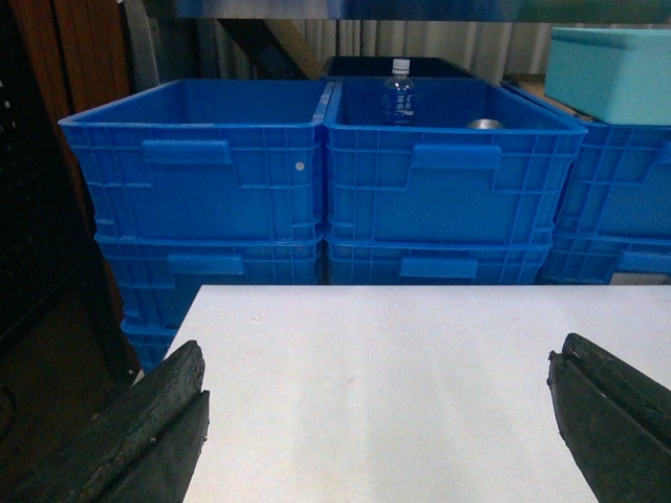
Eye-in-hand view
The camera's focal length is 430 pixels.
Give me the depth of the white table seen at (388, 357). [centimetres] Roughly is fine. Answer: 47 centimetres.
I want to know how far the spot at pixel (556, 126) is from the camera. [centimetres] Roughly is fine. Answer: 56 centimetres.
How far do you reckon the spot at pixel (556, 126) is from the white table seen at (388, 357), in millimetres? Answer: 379 millimetres.
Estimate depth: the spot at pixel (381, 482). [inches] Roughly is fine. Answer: 13 inches.
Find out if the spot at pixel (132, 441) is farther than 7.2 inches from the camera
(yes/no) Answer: No.
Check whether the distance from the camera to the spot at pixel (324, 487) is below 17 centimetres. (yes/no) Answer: No.
